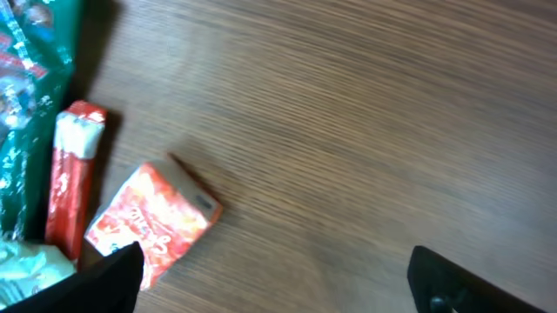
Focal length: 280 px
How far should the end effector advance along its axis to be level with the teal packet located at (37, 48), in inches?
Approximately 4.0 inches
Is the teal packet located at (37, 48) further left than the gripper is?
Yes
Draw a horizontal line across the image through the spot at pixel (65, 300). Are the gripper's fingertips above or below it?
Above
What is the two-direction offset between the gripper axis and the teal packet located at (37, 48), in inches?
5.5 inches left / 2.4 inches up
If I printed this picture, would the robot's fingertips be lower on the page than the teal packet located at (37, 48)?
Yes
